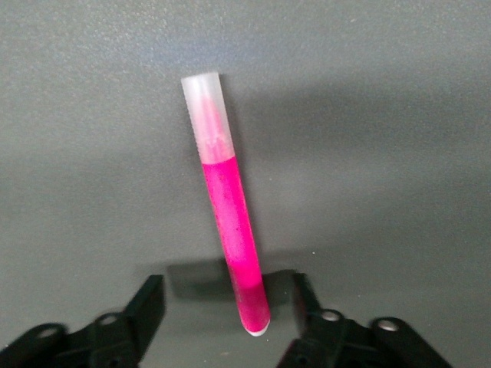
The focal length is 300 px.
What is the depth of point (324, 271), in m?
0.160
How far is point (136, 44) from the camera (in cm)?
12.5
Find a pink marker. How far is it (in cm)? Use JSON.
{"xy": [202, 88], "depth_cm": 12.2}
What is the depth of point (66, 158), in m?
0.143
